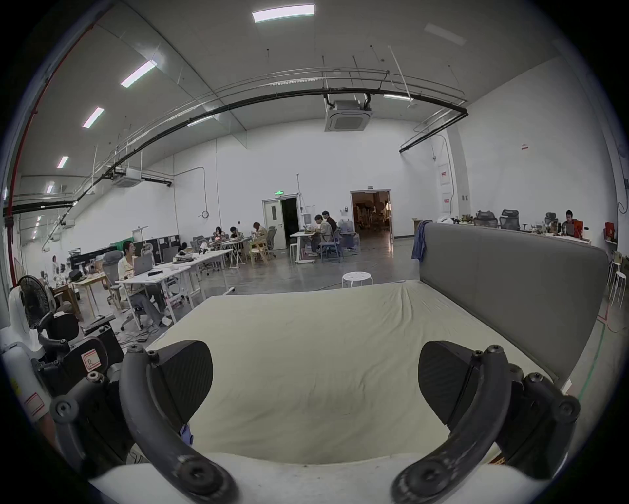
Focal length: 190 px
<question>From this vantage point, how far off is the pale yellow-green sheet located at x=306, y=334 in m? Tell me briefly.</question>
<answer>Maybe 0.96 m.</answer>
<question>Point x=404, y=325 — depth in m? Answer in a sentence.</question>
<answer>The depth is 0.90 m.</answer>
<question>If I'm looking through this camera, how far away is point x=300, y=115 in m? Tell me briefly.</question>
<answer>Maybe 6.09 m.</answer>
